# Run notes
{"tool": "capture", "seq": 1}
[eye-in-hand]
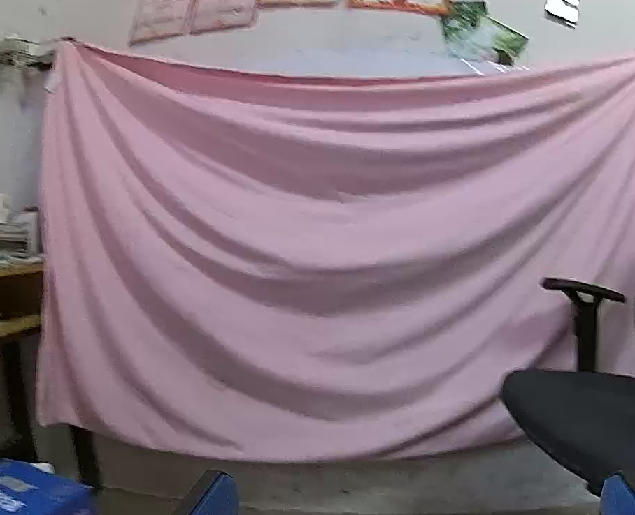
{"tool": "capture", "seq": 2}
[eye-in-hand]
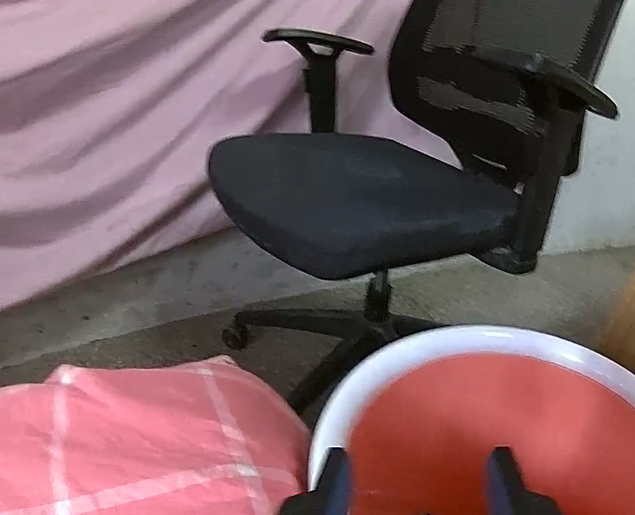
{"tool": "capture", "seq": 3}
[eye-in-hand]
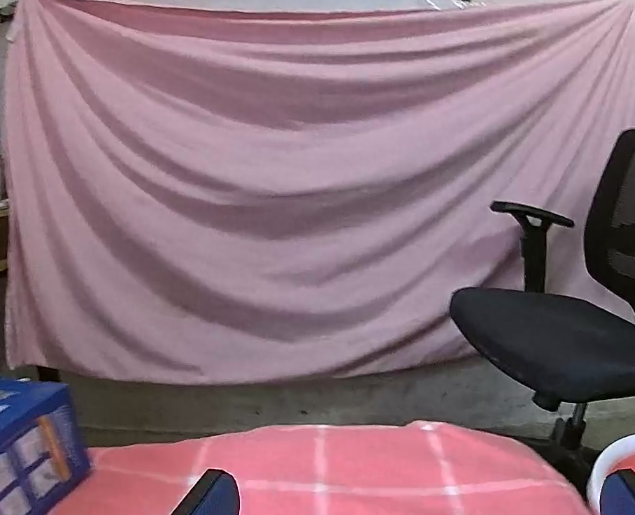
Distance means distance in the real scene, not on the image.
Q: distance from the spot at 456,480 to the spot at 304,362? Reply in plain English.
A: It comes to 0.787 m.
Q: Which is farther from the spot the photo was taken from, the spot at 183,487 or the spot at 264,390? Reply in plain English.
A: The spot at 264,390 is further.
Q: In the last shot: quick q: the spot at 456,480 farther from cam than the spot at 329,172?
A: no
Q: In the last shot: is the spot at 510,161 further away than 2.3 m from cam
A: no
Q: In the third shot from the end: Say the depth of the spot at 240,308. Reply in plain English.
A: Approximately 1.007 m.
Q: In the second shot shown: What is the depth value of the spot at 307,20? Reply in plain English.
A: It's roughly 0.846 m from the lens.
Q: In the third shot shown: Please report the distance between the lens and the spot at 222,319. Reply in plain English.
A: The camera is 1.056 m from the spot at 222,319.
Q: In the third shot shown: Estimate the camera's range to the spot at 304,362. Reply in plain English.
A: Approximately 1.064 m.
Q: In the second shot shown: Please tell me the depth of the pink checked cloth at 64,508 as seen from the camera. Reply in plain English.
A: I'd estimate 0.160 m.
